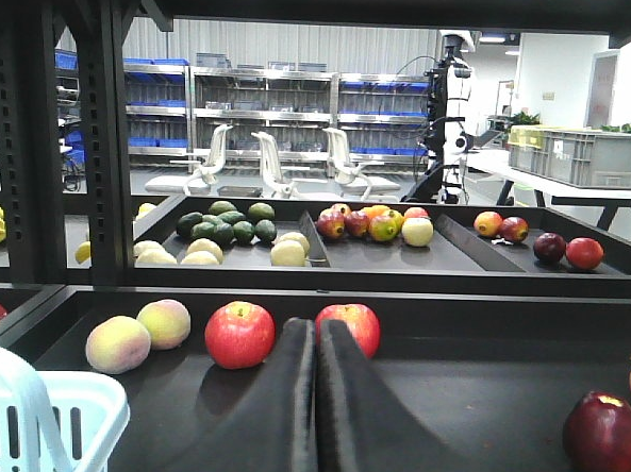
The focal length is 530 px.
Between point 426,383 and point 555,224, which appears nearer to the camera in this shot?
point 426,383

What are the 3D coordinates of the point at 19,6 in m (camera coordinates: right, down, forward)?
(-0.442, -0.344, 0.789)

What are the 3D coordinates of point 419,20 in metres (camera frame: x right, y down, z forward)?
(0.235, -0.488, 1.189)

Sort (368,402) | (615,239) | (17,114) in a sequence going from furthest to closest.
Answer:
1. (615,239)
2. (17,114)
3. (368,402)

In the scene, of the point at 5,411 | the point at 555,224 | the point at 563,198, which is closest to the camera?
the point at 5,411

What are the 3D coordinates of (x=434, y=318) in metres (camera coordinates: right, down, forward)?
(0.194, 0.135, 0.866)

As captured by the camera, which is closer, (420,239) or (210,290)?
(210,290)

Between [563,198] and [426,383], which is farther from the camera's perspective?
[563,198]

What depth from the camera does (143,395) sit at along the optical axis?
0.676 m

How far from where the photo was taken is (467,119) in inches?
89.07

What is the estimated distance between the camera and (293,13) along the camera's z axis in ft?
3.718

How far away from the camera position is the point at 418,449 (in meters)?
0.070

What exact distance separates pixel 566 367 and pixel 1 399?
0.723m

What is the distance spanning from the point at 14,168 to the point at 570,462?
855 millimetres

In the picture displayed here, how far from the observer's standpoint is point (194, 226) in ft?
4.440

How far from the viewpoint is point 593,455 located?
0.529m

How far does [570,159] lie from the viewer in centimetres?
215.2

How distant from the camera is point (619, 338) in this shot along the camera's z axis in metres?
0.883

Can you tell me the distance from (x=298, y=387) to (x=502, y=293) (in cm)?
95.4

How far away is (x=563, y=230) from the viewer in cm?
149.7

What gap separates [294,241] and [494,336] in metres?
0.441

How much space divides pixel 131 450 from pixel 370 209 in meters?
1.052

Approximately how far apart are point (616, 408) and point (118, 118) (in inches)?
30.52
